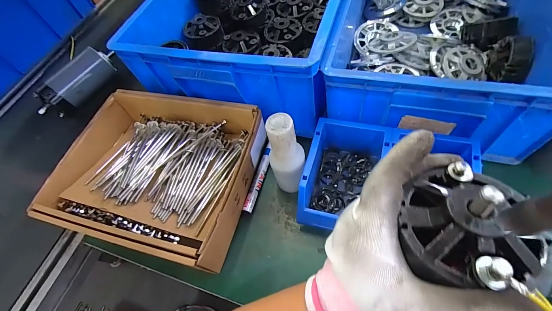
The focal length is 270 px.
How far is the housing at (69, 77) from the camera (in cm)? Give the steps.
Endpoints: (37, 113), (113, 51)
True span ≈ 23.5 cm
Apparent span = sqrt((113 - 37)^2 + (113 - 51)^2) = 98 px
Depth = focal length * true span / apparent span = 270 * 23.5 / 98 = 64.7 cm
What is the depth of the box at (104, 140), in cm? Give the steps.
Endpoints: (40, 186), (230, 246)
True span ≈ 31.9 cm
Apparent span = sqrt((230 - 40)^2 + (246 - 186)^2) = 199 px
Depth = focal length * true span / apparent span = 270 * 31.9 / 199 = 43.3 cm
